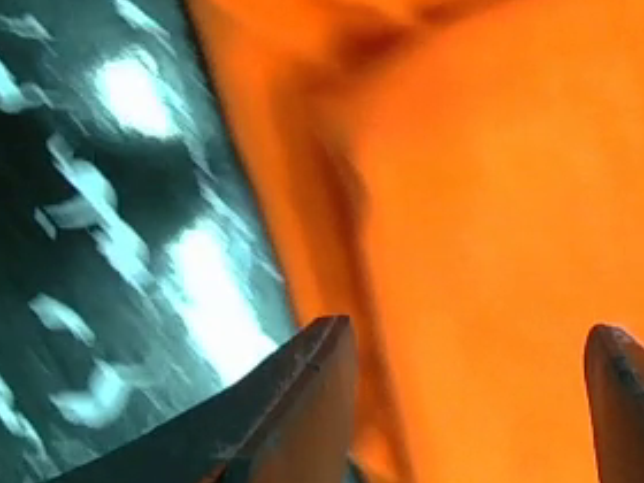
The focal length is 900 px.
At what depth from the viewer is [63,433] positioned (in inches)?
8.52

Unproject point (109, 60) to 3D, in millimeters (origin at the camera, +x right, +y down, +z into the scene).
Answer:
(-45, -39, 202)

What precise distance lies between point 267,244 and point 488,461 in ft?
0.261

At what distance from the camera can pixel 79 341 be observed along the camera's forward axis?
0.700 feet

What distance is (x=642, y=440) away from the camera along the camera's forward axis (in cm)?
10.1

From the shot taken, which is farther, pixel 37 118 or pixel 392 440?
pixel 392 440

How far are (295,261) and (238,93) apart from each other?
4.3 centimetres

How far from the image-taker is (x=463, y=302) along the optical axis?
21.4 cm

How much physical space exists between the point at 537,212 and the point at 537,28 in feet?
0.146

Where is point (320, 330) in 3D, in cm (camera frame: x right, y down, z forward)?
(0.0, 1.4, 14.1)

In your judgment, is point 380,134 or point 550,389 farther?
point 550,389

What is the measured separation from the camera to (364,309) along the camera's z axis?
8.63 inches

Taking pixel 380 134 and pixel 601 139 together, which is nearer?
pixel 380 134

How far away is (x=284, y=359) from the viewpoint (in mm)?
125

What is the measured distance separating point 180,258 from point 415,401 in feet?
0.213

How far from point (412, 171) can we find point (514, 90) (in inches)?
1.30

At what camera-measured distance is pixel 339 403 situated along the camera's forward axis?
13.8 cm

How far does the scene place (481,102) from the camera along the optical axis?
0.664 feet

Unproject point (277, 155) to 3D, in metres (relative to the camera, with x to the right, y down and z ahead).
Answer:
(-0.010, -0.020, 0.212)

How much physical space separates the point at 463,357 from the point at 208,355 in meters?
0.062

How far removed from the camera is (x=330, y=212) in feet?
0.706
